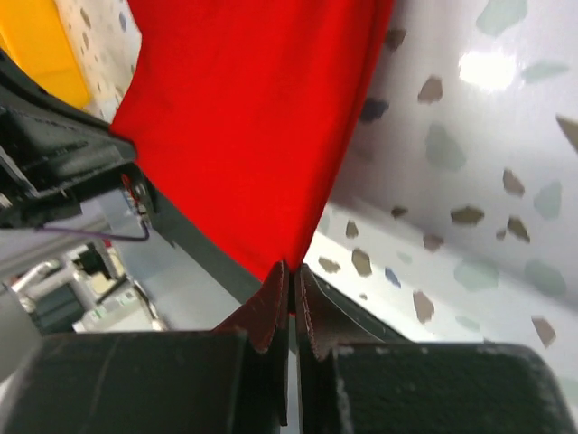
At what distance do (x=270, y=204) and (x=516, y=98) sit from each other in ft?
0.369

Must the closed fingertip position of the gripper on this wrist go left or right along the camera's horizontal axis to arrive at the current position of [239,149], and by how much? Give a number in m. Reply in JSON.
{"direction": "left", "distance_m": 0.030}

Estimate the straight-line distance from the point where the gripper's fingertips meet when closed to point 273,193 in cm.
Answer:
4.6

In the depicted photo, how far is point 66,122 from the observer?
252mm

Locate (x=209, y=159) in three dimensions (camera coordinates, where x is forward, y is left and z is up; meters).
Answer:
(0.219, 0.054, 0.039)

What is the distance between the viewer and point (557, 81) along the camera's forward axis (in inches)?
3.96

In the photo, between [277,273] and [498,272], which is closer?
[277,273]

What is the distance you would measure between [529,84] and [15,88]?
1.012 feet

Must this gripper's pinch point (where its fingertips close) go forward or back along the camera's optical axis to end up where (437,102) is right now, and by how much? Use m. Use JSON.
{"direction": "back", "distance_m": 0.020}

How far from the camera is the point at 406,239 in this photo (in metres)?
0.171

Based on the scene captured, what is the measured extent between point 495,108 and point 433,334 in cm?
12.0

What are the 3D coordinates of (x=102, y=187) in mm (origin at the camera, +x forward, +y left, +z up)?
(449, 246, 45)

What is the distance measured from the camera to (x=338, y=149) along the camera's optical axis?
0.473 feet

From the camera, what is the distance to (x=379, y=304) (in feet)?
0.685

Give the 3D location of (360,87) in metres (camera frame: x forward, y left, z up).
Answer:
(0.131, -0.024, 0.050)

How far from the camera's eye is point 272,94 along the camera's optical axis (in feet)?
0.552

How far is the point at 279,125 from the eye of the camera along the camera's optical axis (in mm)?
170

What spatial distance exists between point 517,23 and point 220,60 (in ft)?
0.464

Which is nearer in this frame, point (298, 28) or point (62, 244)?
point (298, 28)

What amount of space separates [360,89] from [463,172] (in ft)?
0.163

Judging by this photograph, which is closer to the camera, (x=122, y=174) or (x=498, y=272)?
(x=498, y=272)

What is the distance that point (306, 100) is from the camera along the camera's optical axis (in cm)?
15.1

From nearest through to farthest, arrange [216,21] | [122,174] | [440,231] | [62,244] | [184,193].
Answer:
[440,231] < [216,21] < [184,193] < [122,174] < [62,244]

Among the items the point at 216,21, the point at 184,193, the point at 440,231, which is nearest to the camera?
the point at 440,231

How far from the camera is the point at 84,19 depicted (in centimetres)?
35.5

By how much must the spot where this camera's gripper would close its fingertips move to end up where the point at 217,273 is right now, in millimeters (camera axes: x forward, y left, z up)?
(240, 85, -38)

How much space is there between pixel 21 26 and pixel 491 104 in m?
0.500
